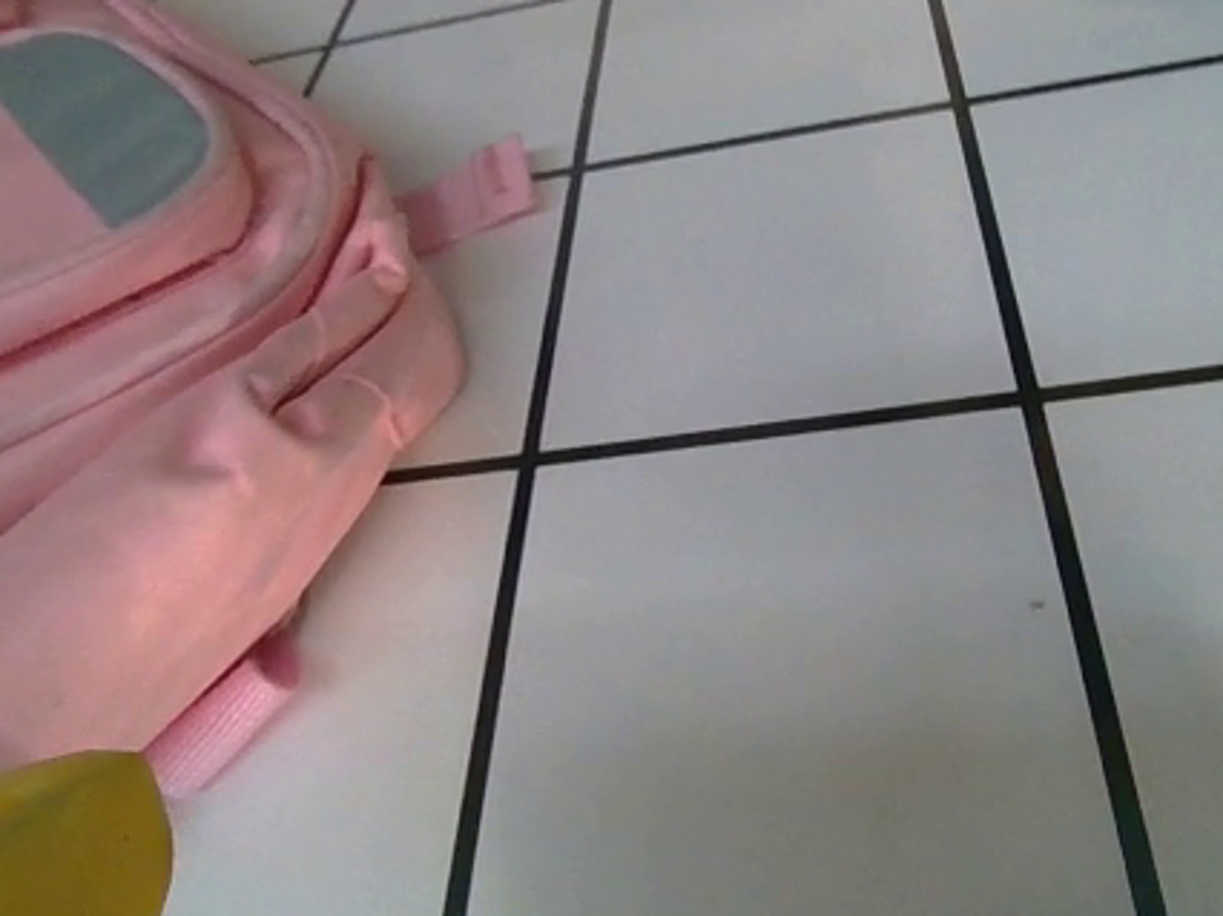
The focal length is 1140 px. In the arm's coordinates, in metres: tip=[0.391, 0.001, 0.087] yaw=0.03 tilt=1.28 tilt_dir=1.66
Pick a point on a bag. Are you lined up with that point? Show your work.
Bag: pixel (110, 328)
Spot straight below the gripper: below the image
Offset right in the image ≈ -0.118 m
Offset up in the image ≈ 0.118 m
Image right, in the arm's axes = (cos(yaw), sin(yaw)) = (cos(0.03), sin(0.03)) = (1.000, 0.030)
Image up, in the arm's axes = (-sin(yaw), cos(yaw)) = (-0.030, 1.000)
Move = offset right * image right + offset up * image up = -0.118 * (1.000, 0.030) + 0.118 * (-0.030, 1.000) = (-0.122, 0.114) m
New position = tip + move = (0.391, 0.001) + (-0.122, 0.114) = (0.269, 0.115) m
Distance to move = sqrt((-0.122)^2 + 0.114^2) = 0.167 m
Lined up (within 0.02 m)? 0.167 >= 0.02, so no
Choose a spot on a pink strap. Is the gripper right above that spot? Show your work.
Pink strap: pixel (489, 188)
Spot straight below the gripper: below the image
Offset right in the image ≈ -0.067 m
Offset up in the image ≈ 0.202 m
Image right, in the arm's axes = (cos(yaw), sin(yaw)) = (cos(0.03), sin(0.03)) = (1.000, 0.030)
Image up, in the arm's axes = (-sin(yaw), cos(yaw)) = (-0.030, 1.000)
Move = offset right * image right + offset up * image up = -0.067 * (1.000, 0.030) + 0.202 * (-0.030, 1.000) = (-0.073, 0.200) m
New position = tip + move = (0.391, 0.001) + (-0.073, 0.200) = (0.318, 0.201) m
Distance to move = sqrt((-0.073)^2 + 0.200^2) = 0.213 m
Lined up (within 0.02 m)? 0.213 >= 0.02, so no
